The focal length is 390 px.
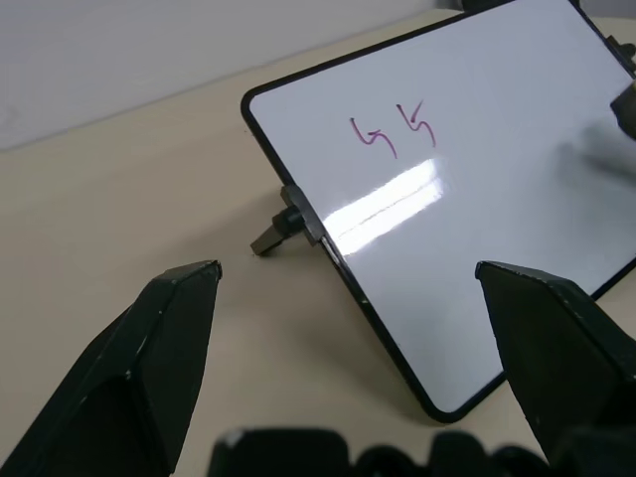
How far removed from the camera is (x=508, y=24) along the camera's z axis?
265 millimetres

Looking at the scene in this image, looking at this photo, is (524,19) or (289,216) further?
(524,19)

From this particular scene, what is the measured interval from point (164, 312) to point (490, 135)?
0.224 metres

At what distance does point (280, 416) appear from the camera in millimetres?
196

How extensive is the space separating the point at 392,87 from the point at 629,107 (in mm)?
129

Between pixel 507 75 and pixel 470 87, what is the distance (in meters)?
0.034

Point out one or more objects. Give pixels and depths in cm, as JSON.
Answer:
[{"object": "small black knob", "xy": [283, 226], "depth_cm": 18.7}]

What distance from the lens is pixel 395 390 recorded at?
20.1cm

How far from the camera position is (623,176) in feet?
0.822

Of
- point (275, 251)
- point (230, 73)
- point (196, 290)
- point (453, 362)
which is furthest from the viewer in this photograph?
point (230, 73)

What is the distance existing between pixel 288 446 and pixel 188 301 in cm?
4.1

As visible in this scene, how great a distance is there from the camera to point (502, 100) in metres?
0.244

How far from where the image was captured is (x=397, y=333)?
18.4 centimetres

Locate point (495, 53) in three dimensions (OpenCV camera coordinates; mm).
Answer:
(117, -124, 254)

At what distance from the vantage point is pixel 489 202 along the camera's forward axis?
0.220 m

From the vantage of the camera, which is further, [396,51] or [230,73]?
[230,73]

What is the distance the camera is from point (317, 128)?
0.675 ft

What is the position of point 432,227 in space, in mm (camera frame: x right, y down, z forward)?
(61, -7, 206)
